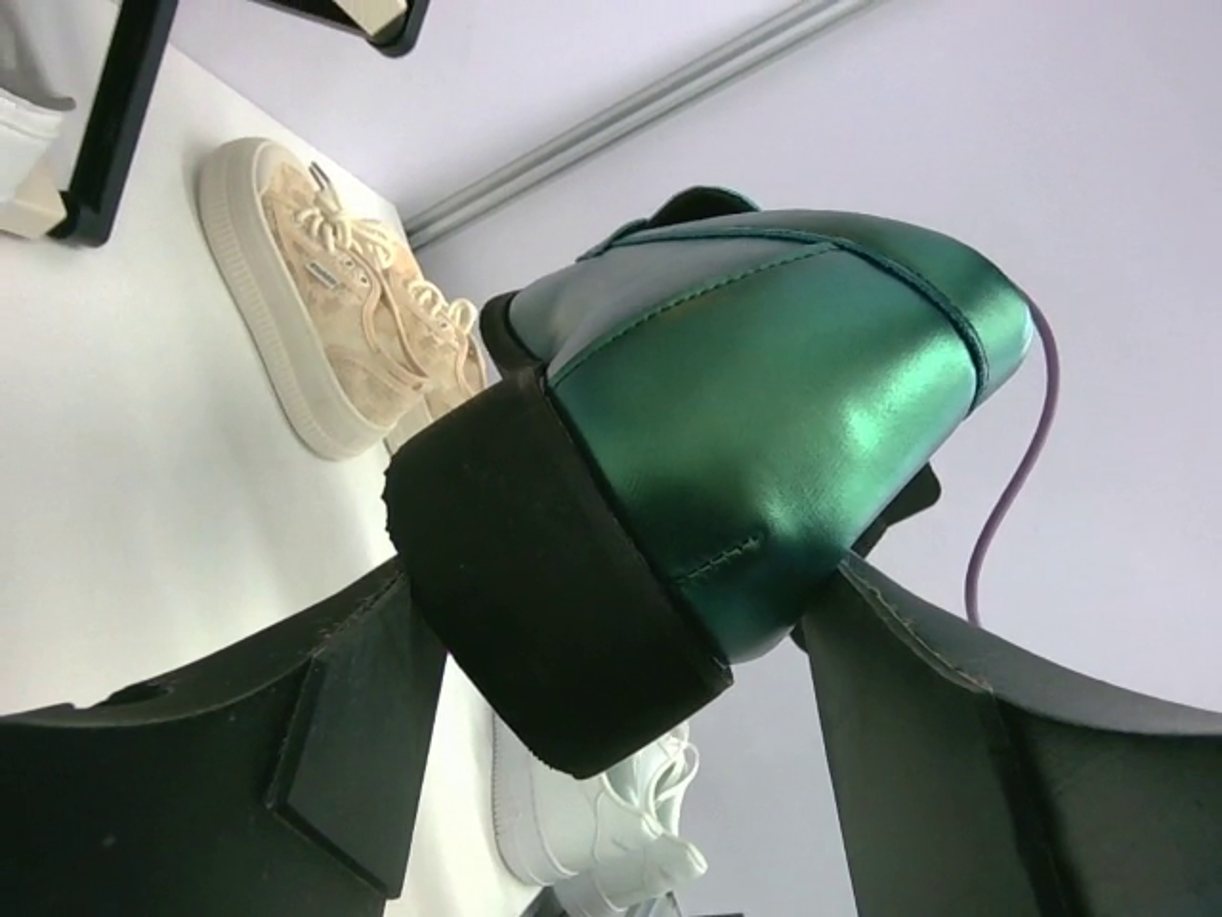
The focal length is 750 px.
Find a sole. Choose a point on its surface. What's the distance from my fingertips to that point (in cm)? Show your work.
Where the fingertips would meet: pixel (625, 555), depth: about 14.9 cm
Sole: pixel (319, 411), depth: about 51.6 cm
Forward = object depth - fingertip depth = 51.6 - 14.9 = 36.7 cm
Right of the fingertips: about -21.0 cm
Down from the fingertips: about -5.2 cm
Straight-line distance = sqrt(forward^2 + right^2 + down^2) = sqrt(36.7^2 + (-21.0)^2 + (-5.2)^2) = 42.6 cm
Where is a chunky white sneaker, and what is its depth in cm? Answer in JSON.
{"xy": [358, 339], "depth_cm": 51.6}
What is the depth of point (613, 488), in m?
0.113
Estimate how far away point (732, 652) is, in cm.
11.8
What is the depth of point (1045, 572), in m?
0.711
